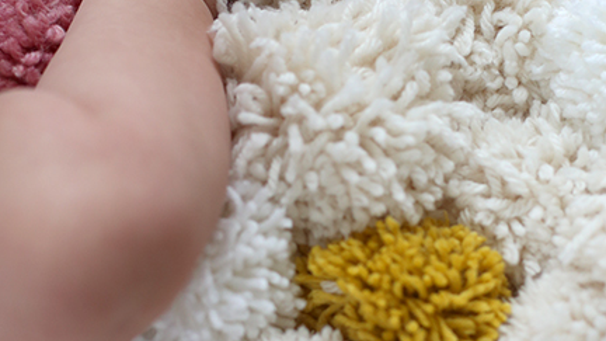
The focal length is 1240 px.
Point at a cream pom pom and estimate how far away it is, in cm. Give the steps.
Location: (347, 105)
Opposite edges: (246, 7), (439, 201)
Apparent span = √((439 - 246)² + (201 - 7)²) = 274 px
Actual span ≈ 9.7 cm
Distance from the camera = focal length · actual span / apparent span = 1240 · 9.7 / 274 = 43.9 cm
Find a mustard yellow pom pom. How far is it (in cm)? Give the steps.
Location: (410, 299)
Opposite edges: (298, 265), (500, 324)
Apparent span = √((500 - 298)² + (324 - 265)²) = 210 px
Actual span ≈ 7.2 cm
Distance from the camera = focal length · actual span / apparent span = 1240 · 7.2 / 210 = 42.5 cm
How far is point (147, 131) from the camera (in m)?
0.41
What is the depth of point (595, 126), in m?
0.46
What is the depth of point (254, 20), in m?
0.46
